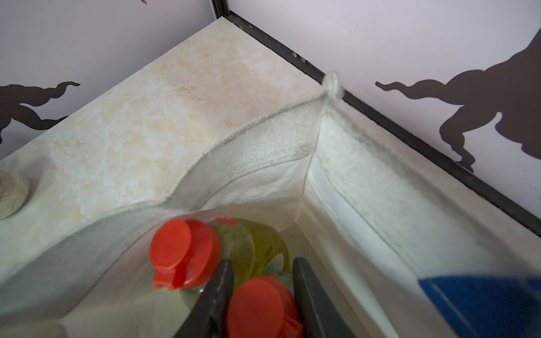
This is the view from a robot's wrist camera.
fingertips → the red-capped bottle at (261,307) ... 3 cm
